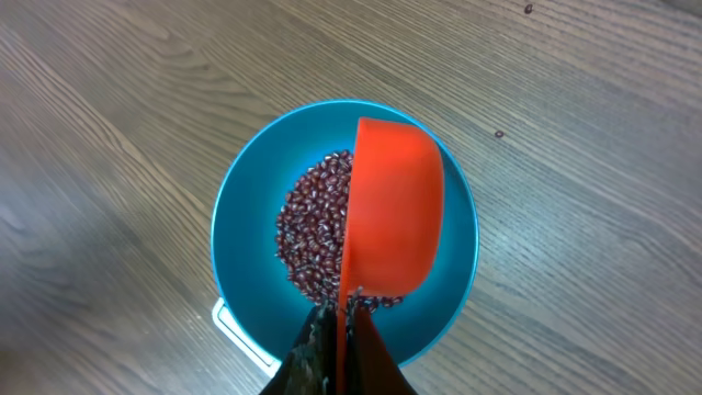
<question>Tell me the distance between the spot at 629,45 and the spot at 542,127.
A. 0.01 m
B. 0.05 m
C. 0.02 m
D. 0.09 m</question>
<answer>D</answer>
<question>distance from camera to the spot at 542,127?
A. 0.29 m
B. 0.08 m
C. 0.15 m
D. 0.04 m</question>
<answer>A</answer>
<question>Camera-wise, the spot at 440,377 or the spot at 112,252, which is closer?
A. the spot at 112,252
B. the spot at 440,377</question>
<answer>B</answer>
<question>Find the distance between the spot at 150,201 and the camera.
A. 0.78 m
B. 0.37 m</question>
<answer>B</answer>
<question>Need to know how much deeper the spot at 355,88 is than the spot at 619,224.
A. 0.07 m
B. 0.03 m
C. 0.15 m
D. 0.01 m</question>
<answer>A</answer>
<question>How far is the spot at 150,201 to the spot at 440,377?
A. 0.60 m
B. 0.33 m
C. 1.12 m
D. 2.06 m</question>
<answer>B</answer>
